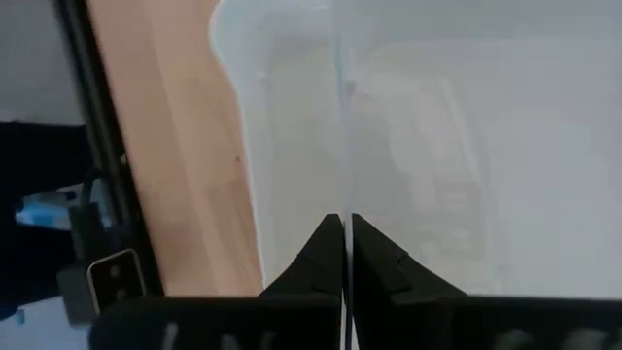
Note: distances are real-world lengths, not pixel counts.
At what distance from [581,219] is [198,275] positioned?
0.290 m

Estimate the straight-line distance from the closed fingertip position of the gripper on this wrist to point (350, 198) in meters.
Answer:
0.124

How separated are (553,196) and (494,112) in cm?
7.0

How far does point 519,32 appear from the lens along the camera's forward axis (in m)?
0.210

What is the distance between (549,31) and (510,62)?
31 mm

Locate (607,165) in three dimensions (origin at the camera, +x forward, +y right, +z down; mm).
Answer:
(205, 197, -7)

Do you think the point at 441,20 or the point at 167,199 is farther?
the point at 167,199

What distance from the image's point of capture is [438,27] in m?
0.217

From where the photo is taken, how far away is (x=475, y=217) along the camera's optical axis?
217 millimetres

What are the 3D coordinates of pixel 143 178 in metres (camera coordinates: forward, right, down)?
(0.268, -0.144, 0.002)

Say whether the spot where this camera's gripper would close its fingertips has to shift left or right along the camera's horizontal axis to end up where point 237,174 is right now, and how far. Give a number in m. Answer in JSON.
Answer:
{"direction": "left", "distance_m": 0.069}

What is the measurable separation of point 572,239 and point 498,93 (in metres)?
0.111

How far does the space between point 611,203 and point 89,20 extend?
0.419 m

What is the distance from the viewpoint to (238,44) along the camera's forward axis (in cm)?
24.1

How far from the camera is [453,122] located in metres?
0.217

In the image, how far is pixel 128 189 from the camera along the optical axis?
0.268 meters

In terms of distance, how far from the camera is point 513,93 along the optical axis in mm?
210

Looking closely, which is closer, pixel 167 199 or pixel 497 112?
pixel 497 112

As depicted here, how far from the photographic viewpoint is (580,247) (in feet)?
0.685

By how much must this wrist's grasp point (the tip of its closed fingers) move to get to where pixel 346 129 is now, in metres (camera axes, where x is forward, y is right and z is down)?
(0.121, 0.016, -0.053)

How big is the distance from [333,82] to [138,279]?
0.221 m

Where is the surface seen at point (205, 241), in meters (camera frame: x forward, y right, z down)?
(0.263, -0.088, 0.055)

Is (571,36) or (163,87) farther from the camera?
(163,87)

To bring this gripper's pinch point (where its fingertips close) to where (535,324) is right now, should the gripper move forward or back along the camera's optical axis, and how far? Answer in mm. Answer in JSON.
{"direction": "back", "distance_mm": 76}

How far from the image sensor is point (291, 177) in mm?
240
